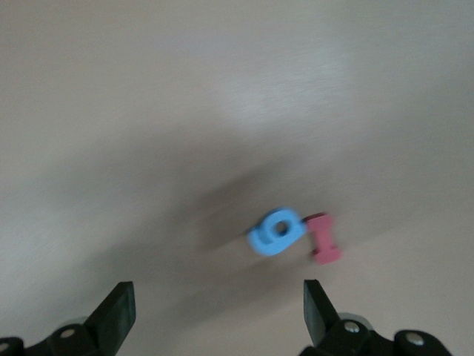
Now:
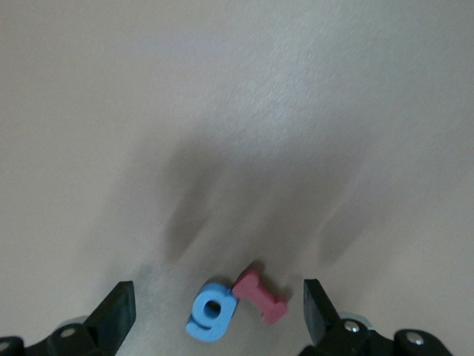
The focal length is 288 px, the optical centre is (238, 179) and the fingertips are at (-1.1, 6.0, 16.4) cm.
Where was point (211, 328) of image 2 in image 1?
[272, 243]
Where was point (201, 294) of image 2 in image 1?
[275, 213]
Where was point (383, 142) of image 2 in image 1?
out of view
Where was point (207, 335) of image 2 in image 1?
[265, 247]
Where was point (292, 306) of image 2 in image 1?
[345, 257]
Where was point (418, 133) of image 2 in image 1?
out of view
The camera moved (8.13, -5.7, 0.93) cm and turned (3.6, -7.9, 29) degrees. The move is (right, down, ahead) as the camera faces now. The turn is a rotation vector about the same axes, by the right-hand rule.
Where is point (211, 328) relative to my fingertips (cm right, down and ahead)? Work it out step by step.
In image 1: (272, 243)
Lens distortion: small
Corrected for the turn = (272, 243) rotated by (-3.6, 7.9, -29) degrees = (345, 228)
Shift in x = 345 - 211 = 134 px
Pixels from centre = 345 - 238 = 107 px
Depth = (focal length × move right - pixels from centre × move ahead) / shift = (288 × 8.13 - 107 × 0.93) / 134 = (2341.44 - 99.51) / 134 = 2241.93 / 134 = 16.7 cm
Right of the camera = (x - centre x) × depth / focal length = (211 - 238) × 16.7 / 288 = -1.6 cm
Down from the camera = (y - centre y) × depth / focal length = (328 - 179) × 16.7 / 288 = 8.6 cm
Offset = (right, down, depth) - fingertips = (-1.6, 8.6, 16.7) - (-1.1, 6.0, 16.4) = (-0.5, 2.6, 0.3) cm
Between the fingers? no
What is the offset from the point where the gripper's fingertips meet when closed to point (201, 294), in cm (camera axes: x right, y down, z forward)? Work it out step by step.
In image 1: (275, 213)
Lens distortion: small
Corrected for the turn = (275, 213) rotated by (-3.6, 7.9, -29) degrees = (332, 199)
Shift in x = 332 - 201 = 131 px
Pixels from centre = 332 - 238 = 94 px
Depth = (focal length × move right - pixels from centre × move ahead) / shift = (288 × 8.13 - 94 × 0.93) / 131 = (2341.44 - 87.42) / 131 = 2254.02 / 131 = 17.2 cm
Right of the camera = (x - centre x) × depth / focal length = (201 - 238) × 17.2 / 288 = -2.2 cm
Down from the camera = (y - centre y) × depth / focal length = (294 - 179) × 17.2 / 288 = 6.9 cm
Offset = (right, down, depth) - fingertips = (-2.2, 6.9, 17.2) - (-1.1, 6.0, 16.4) = (-1.1, 0.9, 0.8) cm
Between the fingers? maybe
